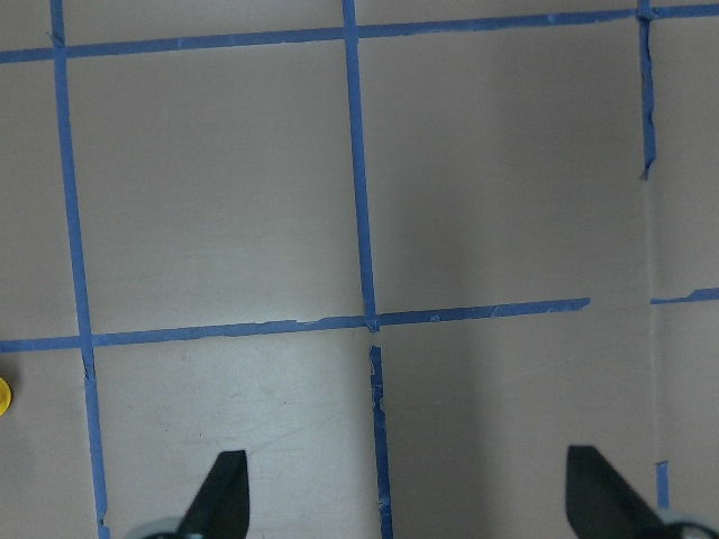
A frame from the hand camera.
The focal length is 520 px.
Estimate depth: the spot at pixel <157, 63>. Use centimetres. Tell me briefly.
Close to 42.7 cm.
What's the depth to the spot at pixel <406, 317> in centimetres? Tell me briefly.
Approximately 43.9 cm.
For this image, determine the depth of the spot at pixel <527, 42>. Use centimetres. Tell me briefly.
Its depth is about 43.1 cm.
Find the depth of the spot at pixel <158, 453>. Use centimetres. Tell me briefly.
The spot at pixel <158, 453> sits about 44.0 cm away.
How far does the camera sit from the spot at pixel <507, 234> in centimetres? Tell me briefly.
Roughly 43.8 cm.
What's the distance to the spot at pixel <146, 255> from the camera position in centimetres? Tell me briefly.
It's about 43.3 cm away.
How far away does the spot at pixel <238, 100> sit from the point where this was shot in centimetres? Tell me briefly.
Somewhere near 42.9 cm.
